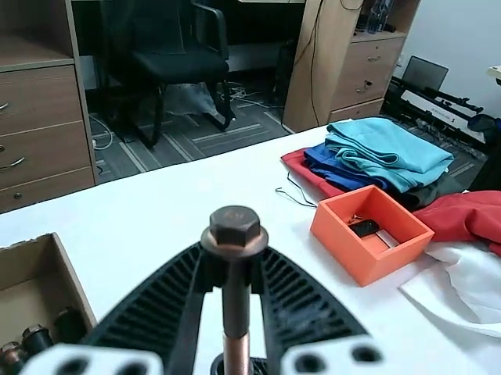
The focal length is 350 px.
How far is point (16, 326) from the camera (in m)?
0.327
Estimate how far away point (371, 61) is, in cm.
204.7
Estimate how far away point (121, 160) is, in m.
1.807
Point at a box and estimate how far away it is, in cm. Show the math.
Pixel: (365, 257)
Edge pixels: (338, 195), (402, 265)
Apparent span = √((402 - 338)² + (265 - 195)²) = 95 px
Real span ≈ 11.4 cm
Depth = focal length · real span / apparent span = 350 · 11.4 / 95 = 42.0 cm
